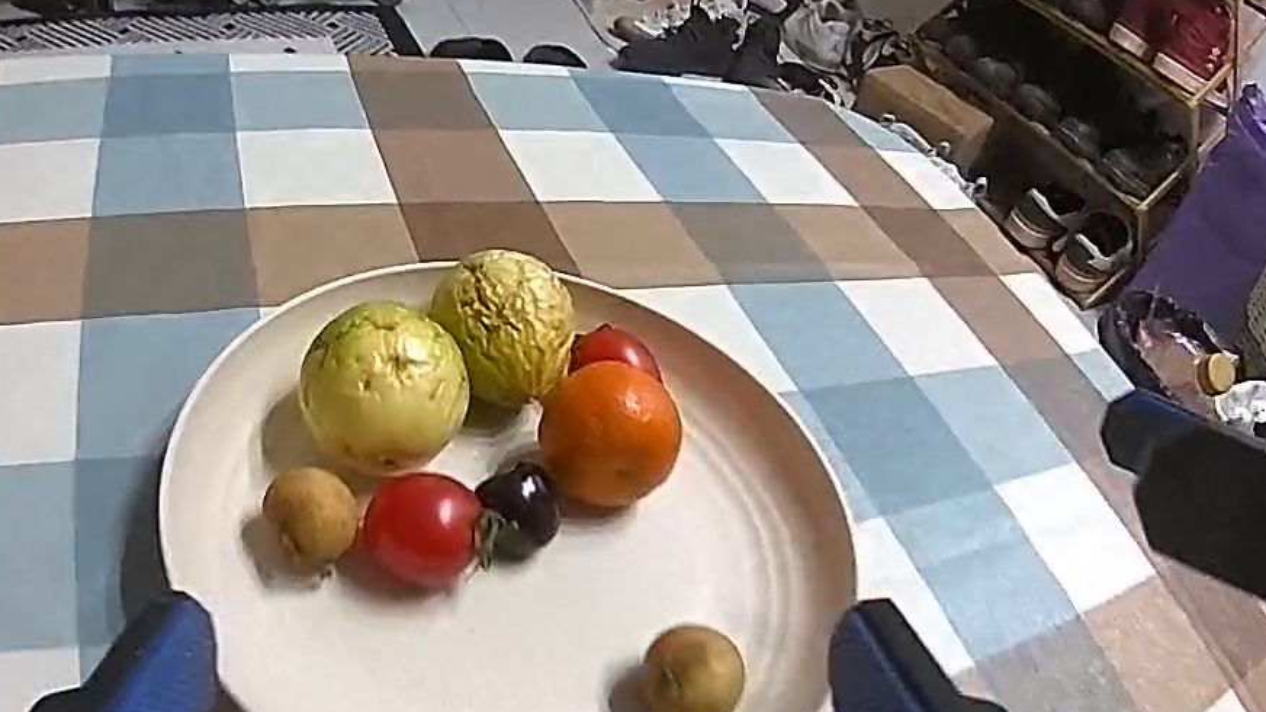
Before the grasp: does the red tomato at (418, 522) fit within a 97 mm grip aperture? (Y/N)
Y

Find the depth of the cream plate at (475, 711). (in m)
Approximately 0.28 m

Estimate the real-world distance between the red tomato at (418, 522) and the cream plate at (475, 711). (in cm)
Approximately 7 cm

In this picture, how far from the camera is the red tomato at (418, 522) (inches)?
Approximately 12 in

